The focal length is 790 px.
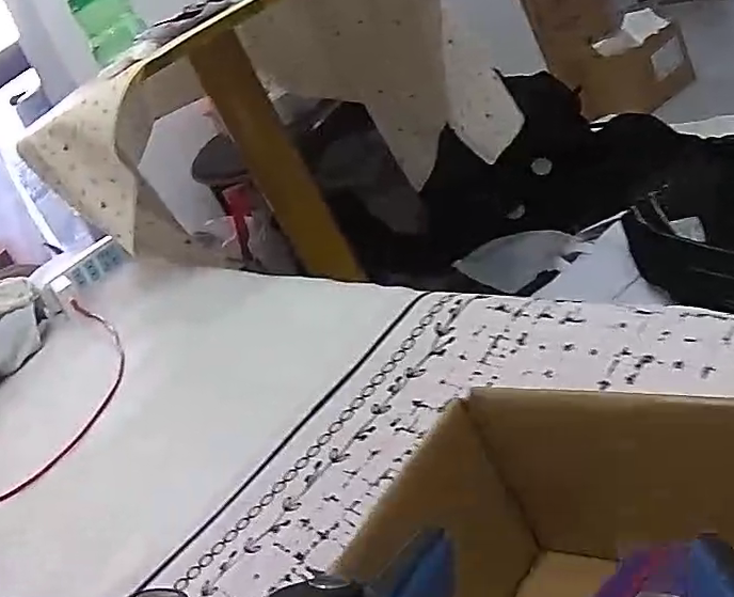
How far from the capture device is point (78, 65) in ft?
5.212

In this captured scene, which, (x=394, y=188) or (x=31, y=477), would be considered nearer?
(x=31, y=477)

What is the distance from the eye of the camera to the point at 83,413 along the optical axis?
0.777 metres

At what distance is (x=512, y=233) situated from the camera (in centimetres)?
148.5

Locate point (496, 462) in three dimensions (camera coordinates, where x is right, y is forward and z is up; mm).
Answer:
(53, 324, -68)

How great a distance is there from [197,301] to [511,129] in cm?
52.4

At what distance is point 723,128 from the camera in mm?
1530

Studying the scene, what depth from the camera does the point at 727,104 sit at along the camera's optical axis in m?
1.672

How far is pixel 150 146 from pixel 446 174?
0.737 metres

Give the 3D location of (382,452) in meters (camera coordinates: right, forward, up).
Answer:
(0.008, 0.480, -0.093)

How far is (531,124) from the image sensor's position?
142.4 centimetres

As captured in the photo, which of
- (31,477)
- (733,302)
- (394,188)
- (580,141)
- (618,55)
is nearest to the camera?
(31,477)

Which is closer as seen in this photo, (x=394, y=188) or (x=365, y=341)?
(x=365, y=341)

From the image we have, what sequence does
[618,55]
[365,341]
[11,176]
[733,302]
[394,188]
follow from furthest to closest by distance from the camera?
[11,176] → [618,55] → [394,188] → [733,302] → [365,341]

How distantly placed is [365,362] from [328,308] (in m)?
0.112

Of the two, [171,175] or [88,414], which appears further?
[171,175]

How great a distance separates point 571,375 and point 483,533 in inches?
5.92

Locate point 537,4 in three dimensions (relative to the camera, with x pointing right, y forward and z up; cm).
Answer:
(37.6, 178.3, 70.5)

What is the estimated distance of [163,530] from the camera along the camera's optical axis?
53.0 cm

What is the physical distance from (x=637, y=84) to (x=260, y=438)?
1529 millimetres

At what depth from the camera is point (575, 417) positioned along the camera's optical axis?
28.1 centimetres

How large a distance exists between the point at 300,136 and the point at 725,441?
1.260 m

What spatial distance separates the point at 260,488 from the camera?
20.28 inches
